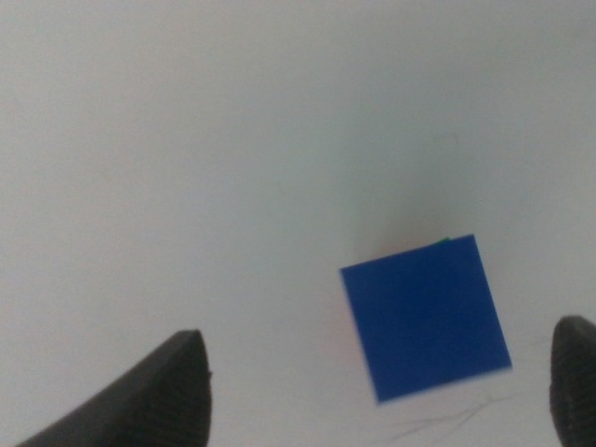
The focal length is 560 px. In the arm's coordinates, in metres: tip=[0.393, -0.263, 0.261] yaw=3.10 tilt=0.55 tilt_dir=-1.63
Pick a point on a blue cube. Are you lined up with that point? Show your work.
Blue cube: pixel (424, 316)
Going straight down, the gripper lands at: (383, 342)
Error right in the picture ≈ 0.015 m
Error up in the picture ≈ 0.009 m
Picture right, in the arm's axes = (cos(yaw), sin(yaw)) = (cos(3.10), sin(3.10)) = (-0.999, 0.042)
Picture up, in the arm's axes = (-sin(yaw), cos(yaw)) = (-0.042, -0.999)
Move = error right * picture right + error up * picture up = 0.015 * (-0.999, 0.042) + 0.009 * (-0.042, -0.999) = (-0.015, -0.008) m
New position = tip + move = (0.393, -0.263) + (-0.015, -0.008) = (0.378, -0.271) m
Distance to move = sqrt((-0.015)^2 + (-0.008)^2) = 0.017 m
Lined up (within 0.02 m)? 0.017 < 0.02, so yes
